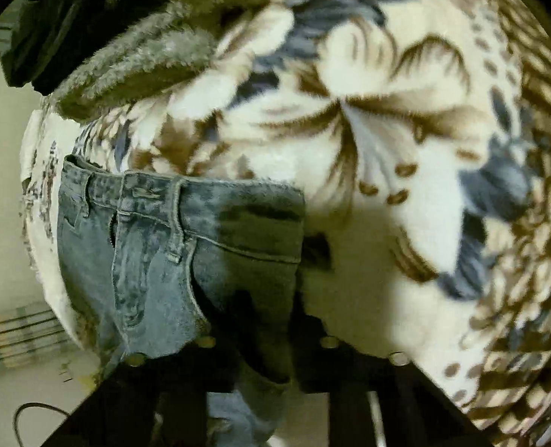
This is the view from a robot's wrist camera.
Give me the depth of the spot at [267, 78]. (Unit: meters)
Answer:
Around 0.120 meters.
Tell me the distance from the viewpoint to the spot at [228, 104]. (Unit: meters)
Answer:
Around 0.130 meters.
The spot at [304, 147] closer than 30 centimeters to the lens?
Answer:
Yes.
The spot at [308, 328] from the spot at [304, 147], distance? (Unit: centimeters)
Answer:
Around 8.7 centimeters.
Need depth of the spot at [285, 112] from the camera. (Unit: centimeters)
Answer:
Around 11.6 centimeters.
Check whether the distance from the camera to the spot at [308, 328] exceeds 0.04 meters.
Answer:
Yes.
